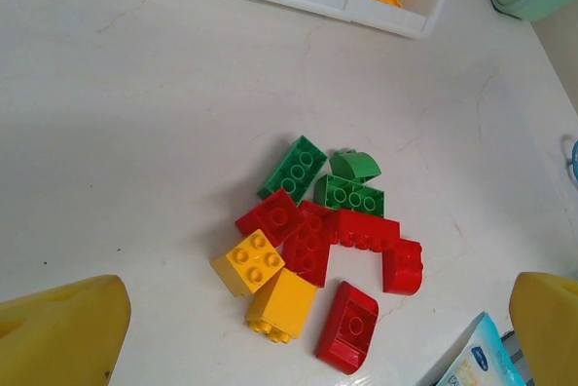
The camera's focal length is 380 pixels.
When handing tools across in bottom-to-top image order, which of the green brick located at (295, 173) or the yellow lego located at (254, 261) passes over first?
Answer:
the yellow lego
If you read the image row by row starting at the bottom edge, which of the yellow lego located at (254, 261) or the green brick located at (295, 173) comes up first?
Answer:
the yellow lego
